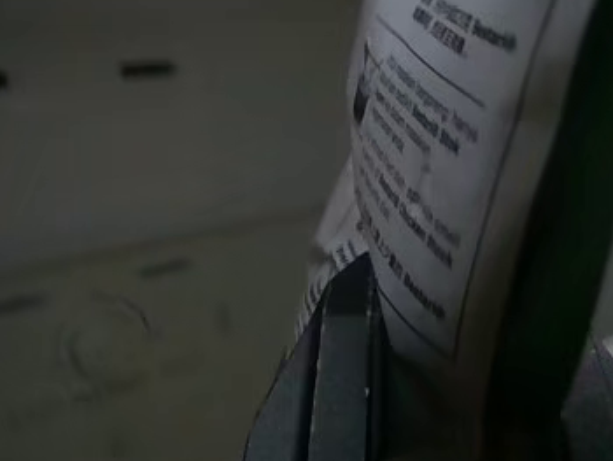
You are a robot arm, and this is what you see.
What's the depth to point (x=436, y=225)? No need to be exact.
approx. 7 cm

What's the depth to point (x=412, y=255)? No need to be exact.
approx. 7 cm

What's the depth to point (x=344, y=328)? No need to be exact.
approx. 8 cm

What's the depth to point (x=422, y=186)? No need to be exact.
approx. 7 cm

What's the depth to point (x=468, y=423)? No need to be exact.
approx. 7 cm

What's the depth to point (x=456, y=241)? No need to be exact.
approx. 6 cm

Compute the depth of point (x=456, y=46) in camera coordinates. No need to be exact.
approx. 7 cm

